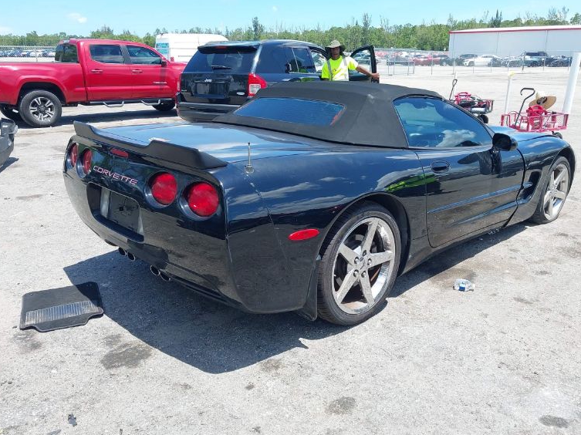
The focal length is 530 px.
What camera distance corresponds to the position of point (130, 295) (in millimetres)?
3677

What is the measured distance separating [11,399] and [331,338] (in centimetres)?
170

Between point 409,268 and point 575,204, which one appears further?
point 575,204

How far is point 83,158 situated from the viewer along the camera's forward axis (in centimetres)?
349

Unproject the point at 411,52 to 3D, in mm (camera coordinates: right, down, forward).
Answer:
(11505, -15717, 49879)

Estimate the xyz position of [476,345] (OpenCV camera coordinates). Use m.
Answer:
(1.09, 0.75, 3.09)

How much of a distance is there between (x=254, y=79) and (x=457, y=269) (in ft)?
17.8

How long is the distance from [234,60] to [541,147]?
18.6 ft

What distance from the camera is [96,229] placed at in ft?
11.2

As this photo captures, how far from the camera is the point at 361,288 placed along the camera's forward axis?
329cm

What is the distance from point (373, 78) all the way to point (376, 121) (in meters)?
5.57

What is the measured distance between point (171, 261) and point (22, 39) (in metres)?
79.5

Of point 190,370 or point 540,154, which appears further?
point 540,154

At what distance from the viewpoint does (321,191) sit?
2.84 m

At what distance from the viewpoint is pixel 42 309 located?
11.2 feet

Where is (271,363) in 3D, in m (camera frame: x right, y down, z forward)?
(-0.11, 0.80, 2.91)

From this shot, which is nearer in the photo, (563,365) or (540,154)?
(563,365)

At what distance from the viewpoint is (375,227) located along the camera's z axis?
3226 mm

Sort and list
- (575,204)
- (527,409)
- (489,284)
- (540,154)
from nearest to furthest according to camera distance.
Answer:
(527,409), (489,284), (540,154), (575,204)

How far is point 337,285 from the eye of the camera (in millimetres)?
3235

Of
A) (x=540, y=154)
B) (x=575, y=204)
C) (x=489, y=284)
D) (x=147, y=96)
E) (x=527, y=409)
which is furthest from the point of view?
(x=147, y=96)

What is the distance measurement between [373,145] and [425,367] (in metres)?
1.41

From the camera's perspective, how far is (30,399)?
8.43 ft
